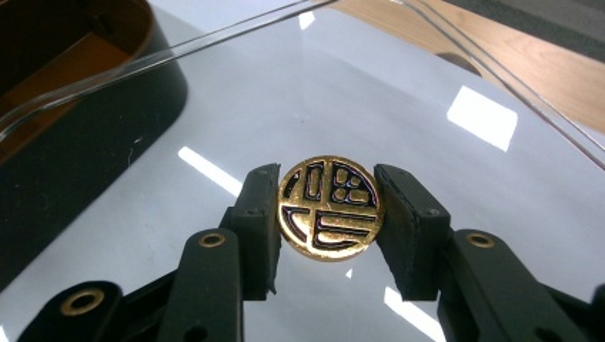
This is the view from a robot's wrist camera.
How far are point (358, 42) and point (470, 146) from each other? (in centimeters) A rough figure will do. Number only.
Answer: 13
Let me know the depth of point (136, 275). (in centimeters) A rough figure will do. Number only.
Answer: 19
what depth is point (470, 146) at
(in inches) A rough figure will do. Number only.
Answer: 9
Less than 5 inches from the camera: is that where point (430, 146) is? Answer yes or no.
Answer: no
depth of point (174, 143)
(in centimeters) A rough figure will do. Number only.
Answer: 23
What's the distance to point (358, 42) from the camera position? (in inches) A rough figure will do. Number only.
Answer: 11
